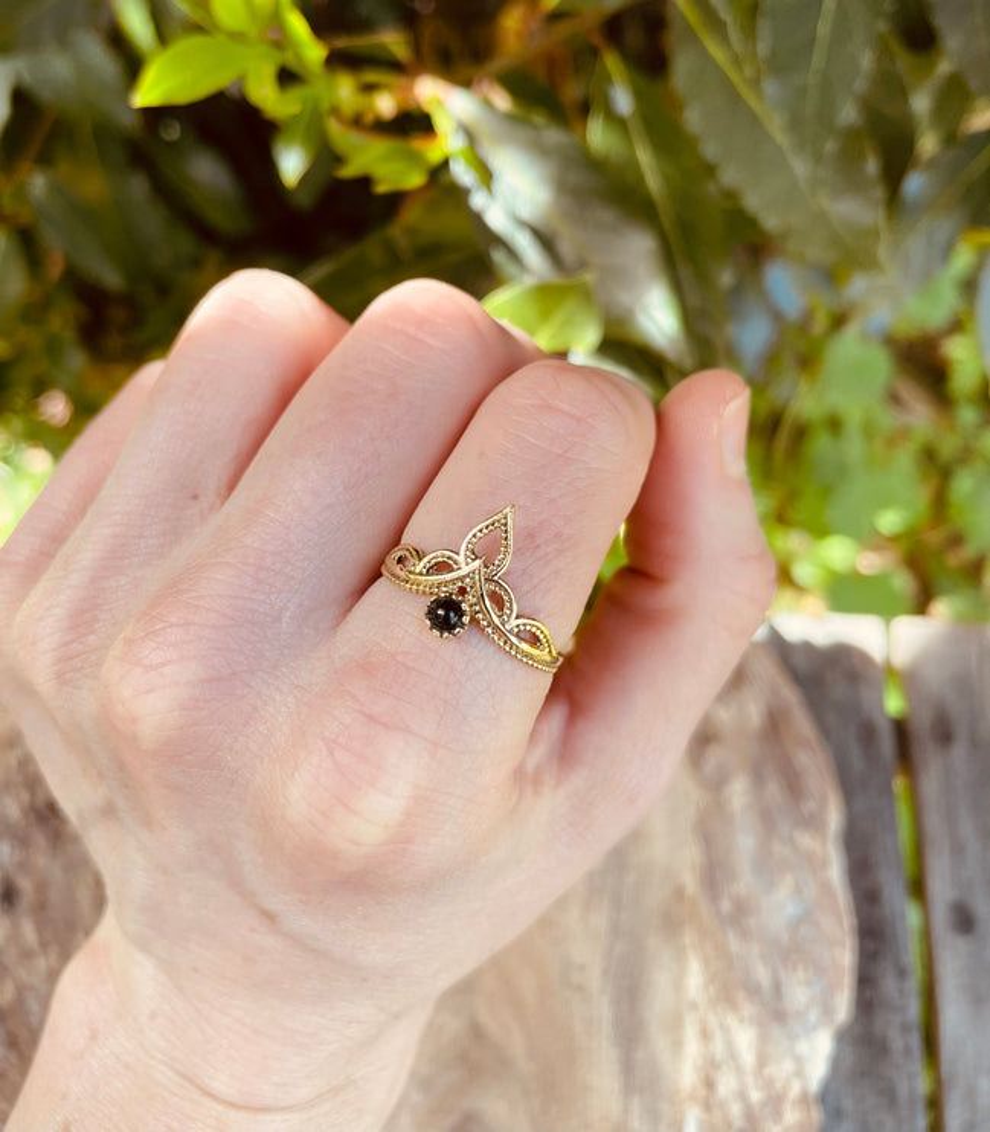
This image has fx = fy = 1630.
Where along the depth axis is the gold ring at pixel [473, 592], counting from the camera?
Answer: around 0.155 m
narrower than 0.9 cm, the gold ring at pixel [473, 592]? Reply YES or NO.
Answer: NO
